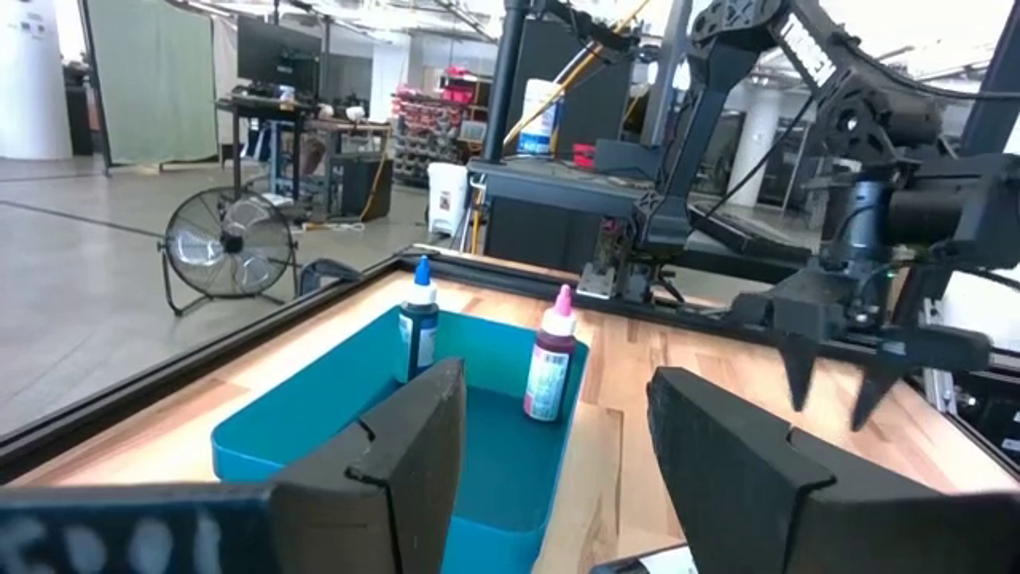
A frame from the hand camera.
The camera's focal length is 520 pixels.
| the red-labelled bottle_width (millimeters) | 32 |
| the red-labelled bottle real-world length (millimeters) | 117 |
| the red-labelled bottle camera range (millimeters) | 412 |
